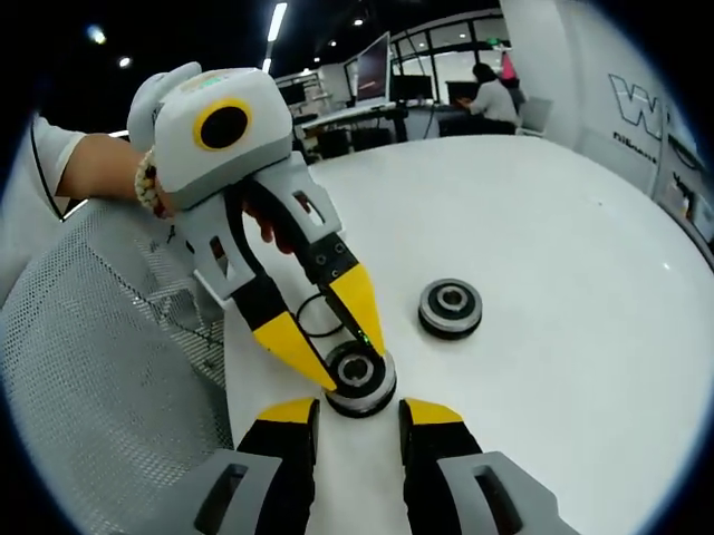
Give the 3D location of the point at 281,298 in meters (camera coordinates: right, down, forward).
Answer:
(-0.037, 0.007, 0.108)

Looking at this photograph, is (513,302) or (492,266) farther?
(492,266)

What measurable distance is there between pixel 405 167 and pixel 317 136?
329.4cm

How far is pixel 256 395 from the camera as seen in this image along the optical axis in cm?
13.5

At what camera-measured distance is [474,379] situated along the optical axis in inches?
4.75

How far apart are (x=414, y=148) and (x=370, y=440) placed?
0.57 meters

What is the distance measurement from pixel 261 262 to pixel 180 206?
0.15m

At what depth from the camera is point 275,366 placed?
150 mm

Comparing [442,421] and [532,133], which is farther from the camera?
[532,133]

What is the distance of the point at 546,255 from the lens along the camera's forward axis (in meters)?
0.18

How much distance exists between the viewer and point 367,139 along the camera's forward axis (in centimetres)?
219.8

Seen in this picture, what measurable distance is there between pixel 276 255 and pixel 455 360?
0.21 meters

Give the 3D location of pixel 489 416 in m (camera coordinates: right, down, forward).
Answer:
(0.072, 0.074, 0.102)

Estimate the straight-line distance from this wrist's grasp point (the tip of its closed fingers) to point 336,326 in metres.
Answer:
0.06

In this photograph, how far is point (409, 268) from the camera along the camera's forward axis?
0.647ft

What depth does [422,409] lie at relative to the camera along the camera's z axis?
89mm

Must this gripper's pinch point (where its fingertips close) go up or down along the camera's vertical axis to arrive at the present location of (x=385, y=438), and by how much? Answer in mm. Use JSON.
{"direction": "down", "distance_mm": 22}

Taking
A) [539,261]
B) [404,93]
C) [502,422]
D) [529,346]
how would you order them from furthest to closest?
[404,93], [539,261], [529,346], [502,422]

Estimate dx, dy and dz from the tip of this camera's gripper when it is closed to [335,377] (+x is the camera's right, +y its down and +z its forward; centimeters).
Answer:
(-1.7, -1.2, -0.7)

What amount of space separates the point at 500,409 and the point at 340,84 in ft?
16.44

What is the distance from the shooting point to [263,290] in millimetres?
106

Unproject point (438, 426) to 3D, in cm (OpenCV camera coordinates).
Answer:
(3.0, 5.4, 7.4)

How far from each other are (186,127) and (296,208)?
75mm

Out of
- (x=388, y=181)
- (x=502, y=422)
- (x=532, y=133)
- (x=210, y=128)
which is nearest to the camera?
(x=210, y=128)

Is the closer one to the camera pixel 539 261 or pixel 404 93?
pixel 539 261

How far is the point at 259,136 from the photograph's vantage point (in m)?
0.09

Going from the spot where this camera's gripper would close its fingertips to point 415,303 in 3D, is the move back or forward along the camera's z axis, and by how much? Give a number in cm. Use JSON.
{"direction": "forward", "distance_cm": 4.4}
